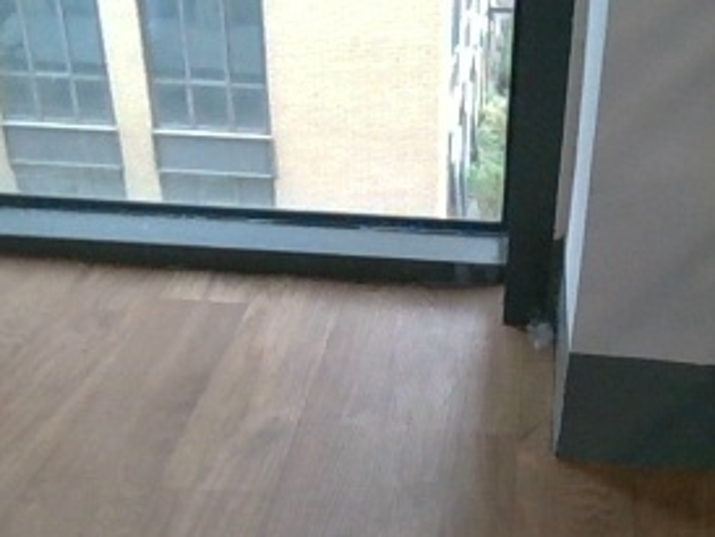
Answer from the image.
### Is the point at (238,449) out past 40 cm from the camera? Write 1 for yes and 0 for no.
1

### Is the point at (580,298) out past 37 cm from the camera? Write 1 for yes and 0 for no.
1

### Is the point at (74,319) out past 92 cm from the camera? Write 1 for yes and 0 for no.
1

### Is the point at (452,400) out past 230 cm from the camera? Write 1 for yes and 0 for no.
0

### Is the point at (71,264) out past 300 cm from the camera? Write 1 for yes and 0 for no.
0

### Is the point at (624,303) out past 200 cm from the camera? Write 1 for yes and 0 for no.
0

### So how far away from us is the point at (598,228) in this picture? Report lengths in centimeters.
78.3

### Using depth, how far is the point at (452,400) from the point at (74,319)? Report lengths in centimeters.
42.9

